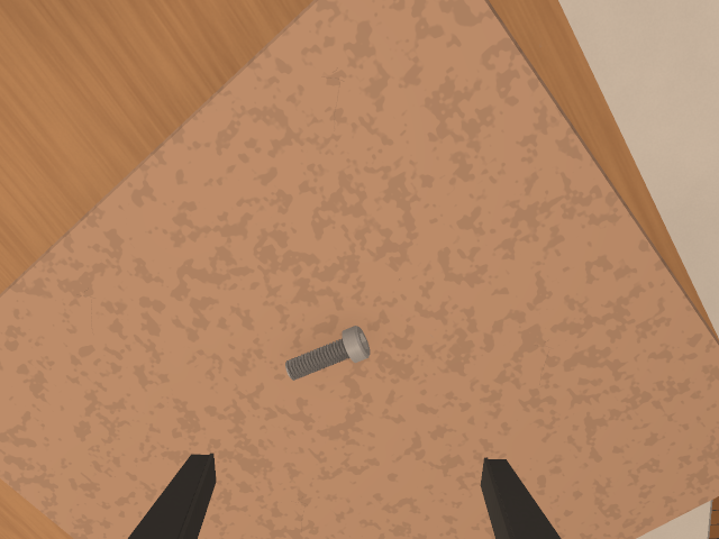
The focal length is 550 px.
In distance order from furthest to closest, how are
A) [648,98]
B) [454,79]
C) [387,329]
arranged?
[648,98] → [387,329] → [454,79]

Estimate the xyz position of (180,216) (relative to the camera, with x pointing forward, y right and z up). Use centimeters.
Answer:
(14.2, -4.6, 1.4)

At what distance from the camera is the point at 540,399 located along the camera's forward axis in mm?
156

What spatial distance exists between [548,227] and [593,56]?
8.7 cm

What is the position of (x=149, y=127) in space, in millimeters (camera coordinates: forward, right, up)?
(205, -78, 53)

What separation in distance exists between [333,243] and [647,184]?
0.131 metres

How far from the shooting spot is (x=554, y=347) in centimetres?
15.0

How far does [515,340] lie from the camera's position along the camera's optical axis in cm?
15.0

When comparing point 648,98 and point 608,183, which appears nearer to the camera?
point 608,183

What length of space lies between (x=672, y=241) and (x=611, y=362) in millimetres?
86

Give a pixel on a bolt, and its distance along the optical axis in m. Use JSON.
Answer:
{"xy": [330, 354], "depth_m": 0.146}

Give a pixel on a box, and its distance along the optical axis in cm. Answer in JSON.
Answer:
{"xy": [391, 237], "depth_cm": 14.2}

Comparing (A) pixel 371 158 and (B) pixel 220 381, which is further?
(B) pixel 220 381

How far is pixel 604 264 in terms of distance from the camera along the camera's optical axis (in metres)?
0.142

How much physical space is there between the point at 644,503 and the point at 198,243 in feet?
0.499

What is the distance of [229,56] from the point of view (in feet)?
0.639

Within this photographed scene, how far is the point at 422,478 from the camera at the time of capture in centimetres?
16.7

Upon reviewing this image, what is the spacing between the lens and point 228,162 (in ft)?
0.449

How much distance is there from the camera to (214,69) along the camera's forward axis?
0.197 meters
